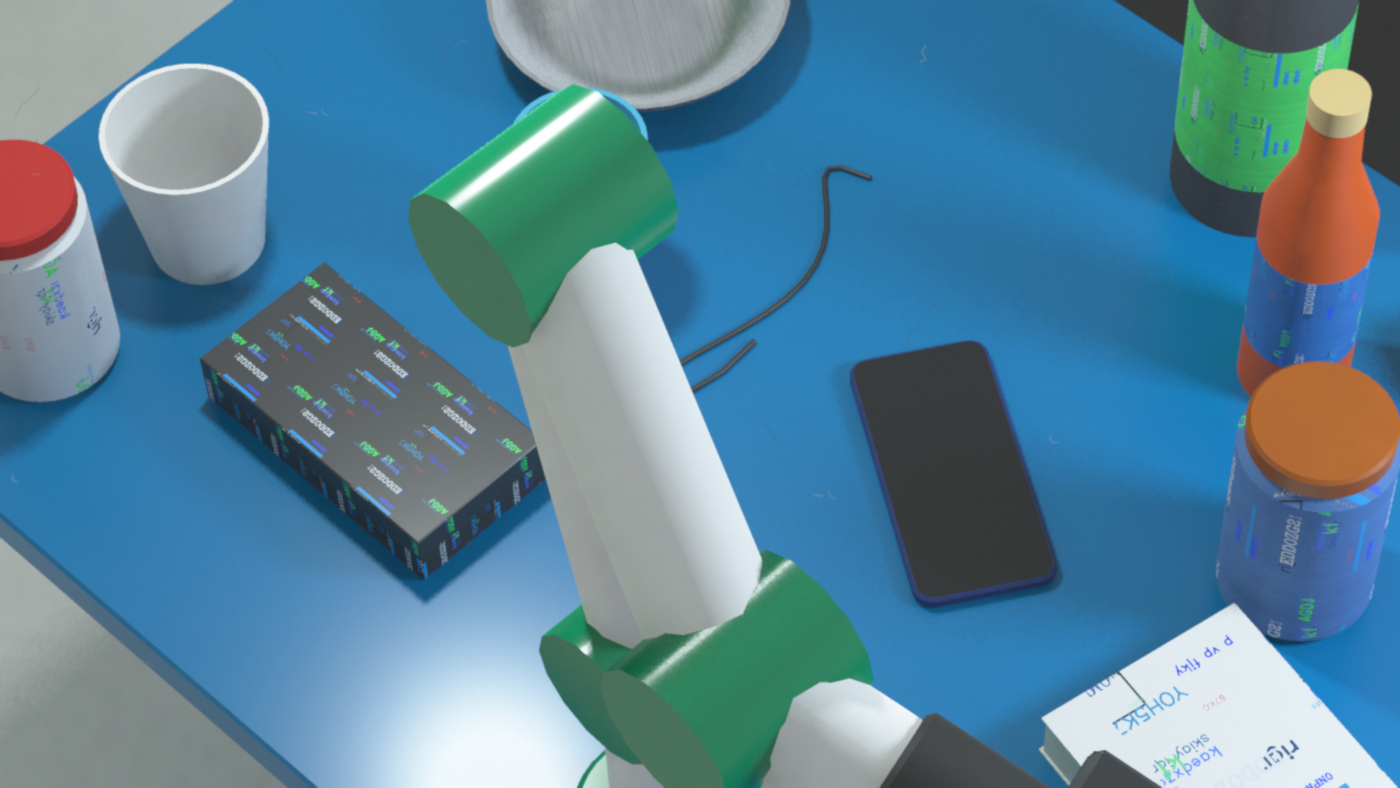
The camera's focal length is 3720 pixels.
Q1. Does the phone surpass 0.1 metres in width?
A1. No.

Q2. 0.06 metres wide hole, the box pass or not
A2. No.

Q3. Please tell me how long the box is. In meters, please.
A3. 0.18 metres.

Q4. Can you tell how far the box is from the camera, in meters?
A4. 1.97 metres.

